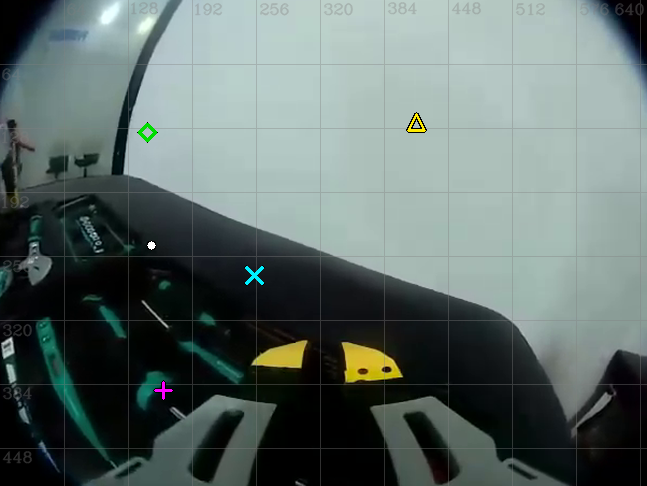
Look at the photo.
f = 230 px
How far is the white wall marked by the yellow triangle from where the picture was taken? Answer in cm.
28.1 cm
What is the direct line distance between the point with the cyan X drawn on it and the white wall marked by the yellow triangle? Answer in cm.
30.2 cm
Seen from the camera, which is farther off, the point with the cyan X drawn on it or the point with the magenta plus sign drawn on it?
The point with the cyan X drawn on it
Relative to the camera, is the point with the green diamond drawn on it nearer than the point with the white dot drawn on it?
No
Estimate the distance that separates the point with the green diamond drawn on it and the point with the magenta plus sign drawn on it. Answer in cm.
76.3 cm
